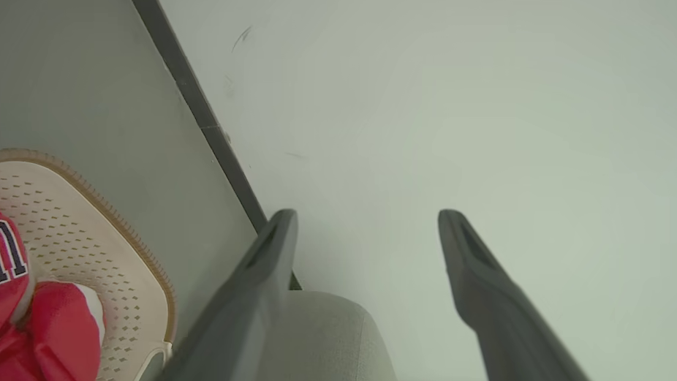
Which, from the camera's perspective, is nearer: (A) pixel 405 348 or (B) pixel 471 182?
(B) pixel 471 182

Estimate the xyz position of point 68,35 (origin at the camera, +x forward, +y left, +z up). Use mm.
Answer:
(566, 411, 236)

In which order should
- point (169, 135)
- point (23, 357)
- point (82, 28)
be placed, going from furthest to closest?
point (169, 135) > point (82, 28) > point (23, 357)

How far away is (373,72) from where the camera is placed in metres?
0.707

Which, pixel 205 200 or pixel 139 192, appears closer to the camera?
pixel 139 192

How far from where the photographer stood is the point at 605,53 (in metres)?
0.595

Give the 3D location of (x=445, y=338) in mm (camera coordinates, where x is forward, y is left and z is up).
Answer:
(1196, -372, -516)

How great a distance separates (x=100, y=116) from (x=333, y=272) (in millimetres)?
711

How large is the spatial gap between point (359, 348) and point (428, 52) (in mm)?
583

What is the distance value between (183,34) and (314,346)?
0.660 meters

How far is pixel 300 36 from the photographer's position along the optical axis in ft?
2.271

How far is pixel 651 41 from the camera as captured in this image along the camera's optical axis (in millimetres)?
564

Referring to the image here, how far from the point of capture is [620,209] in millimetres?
762

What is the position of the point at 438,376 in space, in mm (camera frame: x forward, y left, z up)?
(1357, -394, -738)

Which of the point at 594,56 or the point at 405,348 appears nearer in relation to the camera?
the point at 594,56

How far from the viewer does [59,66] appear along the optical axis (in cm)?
54.8

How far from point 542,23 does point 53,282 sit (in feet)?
2.724

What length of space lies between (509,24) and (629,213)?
0.543m

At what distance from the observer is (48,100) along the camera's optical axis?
1.735 feet

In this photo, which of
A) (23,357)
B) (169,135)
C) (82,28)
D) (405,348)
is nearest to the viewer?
(23,357)

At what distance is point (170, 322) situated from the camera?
48.7cm

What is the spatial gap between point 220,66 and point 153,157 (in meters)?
0.227

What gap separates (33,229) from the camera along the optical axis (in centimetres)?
44.0
